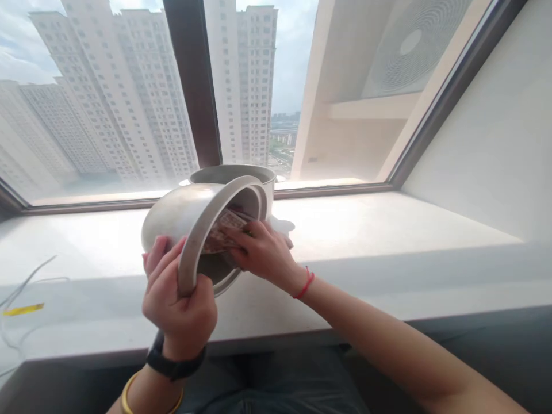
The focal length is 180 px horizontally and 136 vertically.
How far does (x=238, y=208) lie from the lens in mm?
363

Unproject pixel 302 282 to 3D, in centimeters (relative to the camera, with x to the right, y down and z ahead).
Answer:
(3.3, 13.8, 26.6)

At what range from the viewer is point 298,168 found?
5.392 feet

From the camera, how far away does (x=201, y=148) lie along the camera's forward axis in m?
0.496

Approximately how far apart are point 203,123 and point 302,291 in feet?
1.810

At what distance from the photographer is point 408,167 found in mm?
771

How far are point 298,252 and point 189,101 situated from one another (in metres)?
0.576

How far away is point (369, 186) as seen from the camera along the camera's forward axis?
2.736ft

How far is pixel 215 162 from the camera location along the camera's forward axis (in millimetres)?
541

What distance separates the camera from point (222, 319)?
11.45 inches

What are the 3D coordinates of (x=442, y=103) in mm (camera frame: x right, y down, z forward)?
(462, -396, 625)

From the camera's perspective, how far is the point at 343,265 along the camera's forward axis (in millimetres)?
440

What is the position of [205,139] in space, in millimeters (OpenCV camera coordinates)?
(-205, -264, 483)

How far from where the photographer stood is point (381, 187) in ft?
2.770
